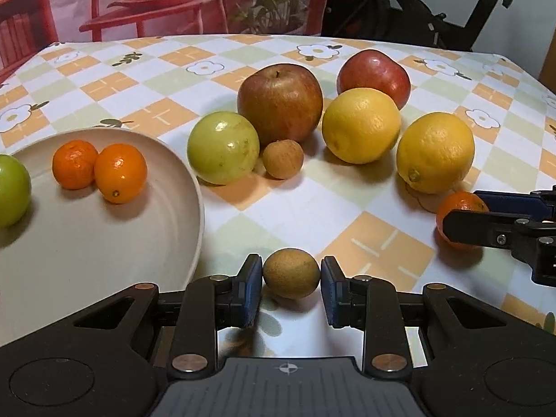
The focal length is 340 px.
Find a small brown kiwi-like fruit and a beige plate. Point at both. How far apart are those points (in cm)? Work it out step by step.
Small brown kiwi-like fruit: pixel (292, 274), depth ≈ 15.0 cm
Beige plate: pixel (75, 249), depth ≈ 17.4 cm
Difference in the image plane ≈ 13.1 cm
Depth difference = 17.4 - 15.0 = 2.4 cm
Distance = sqrt(difference in the image plane^2 + depth difference^2) = sqrt(13.1^2 + 2.4^2) = 13.3 cm
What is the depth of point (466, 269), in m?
0.187
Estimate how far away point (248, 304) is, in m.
0.108
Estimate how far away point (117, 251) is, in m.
0.176
